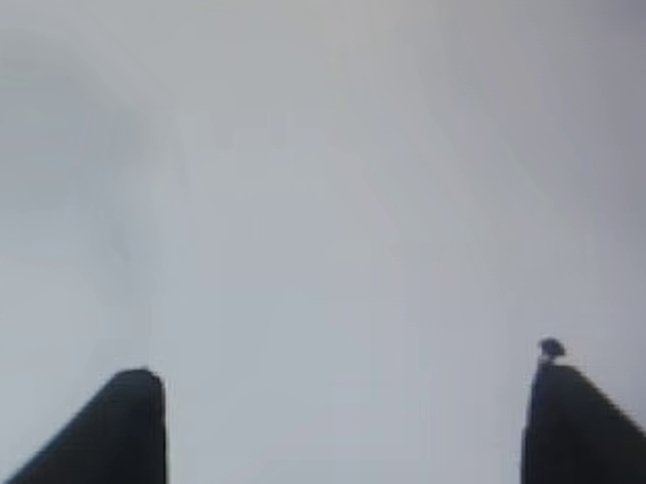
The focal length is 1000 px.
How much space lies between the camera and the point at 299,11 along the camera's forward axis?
39.4cm

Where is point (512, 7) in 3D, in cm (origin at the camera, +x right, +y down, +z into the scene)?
(7.6, -9.4, 39.7)

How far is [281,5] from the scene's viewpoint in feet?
1.291

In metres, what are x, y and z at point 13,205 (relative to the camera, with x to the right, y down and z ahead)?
(-0.119, -0.014, 0.388)

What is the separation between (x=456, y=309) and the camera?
0.394 meters

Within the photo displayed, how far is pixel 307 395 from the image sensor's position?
1.282 ft

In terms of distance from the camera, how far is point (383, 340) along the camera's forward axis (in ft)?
1.287

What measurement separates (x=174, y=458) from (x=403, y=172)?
0.140m

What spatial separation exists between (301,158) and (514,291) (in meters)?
0.098

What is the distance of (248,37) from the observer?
393 millimetres

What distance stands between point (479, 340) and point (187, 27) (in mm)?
168

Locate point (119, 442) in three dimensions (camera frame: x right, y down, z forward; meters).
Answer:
(-0.020, 0.019, 0.100)

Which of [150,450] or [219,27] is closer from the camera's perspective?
[150,450]

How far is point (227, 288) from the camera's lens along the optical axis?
0.390 metres

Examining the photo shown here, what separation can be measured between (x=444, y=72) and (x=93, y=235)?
0.498 feet

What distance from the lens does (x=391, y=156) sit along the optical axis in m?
0.394

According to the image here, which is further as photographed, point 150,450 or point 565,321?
point 565,321

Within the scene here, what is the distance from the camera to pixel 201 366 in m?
0.389

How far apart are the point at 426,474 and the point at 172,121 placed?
6.60 inches

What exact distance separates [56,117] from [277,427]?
0.483 feet
